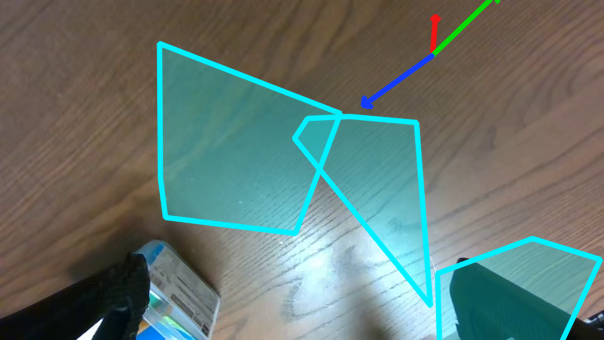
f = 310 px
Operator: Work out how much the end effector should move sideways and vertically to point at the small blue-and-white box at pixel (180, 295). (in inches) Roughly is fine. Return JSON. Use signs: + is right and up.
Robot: {"right_in": -5, "up_in": -7}
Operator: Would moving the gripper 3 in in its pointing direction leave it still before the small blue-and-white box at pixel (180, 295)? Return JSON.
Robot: {"result": true}
